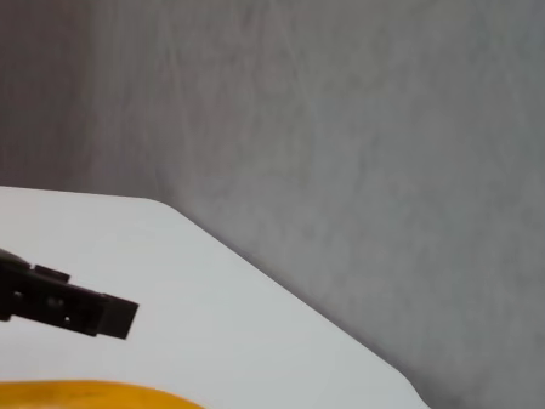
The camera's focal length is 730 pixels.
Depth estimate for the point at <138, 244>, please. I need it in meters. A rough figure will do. 0.77
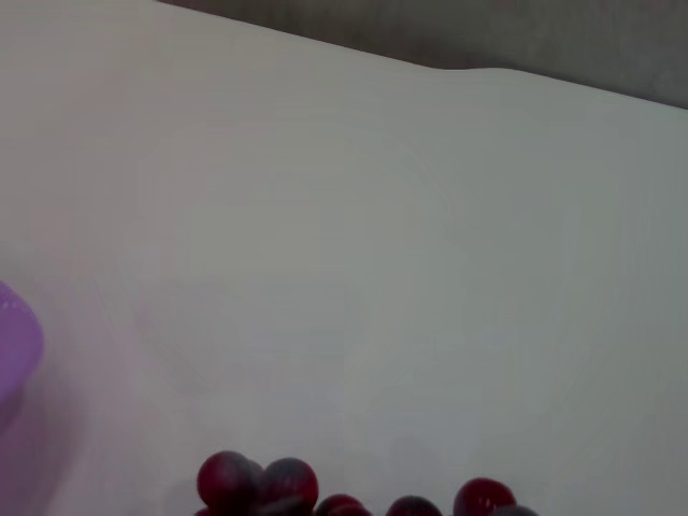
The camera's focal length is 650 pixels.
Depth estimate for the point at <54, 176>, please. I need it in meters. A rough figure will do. 0.37
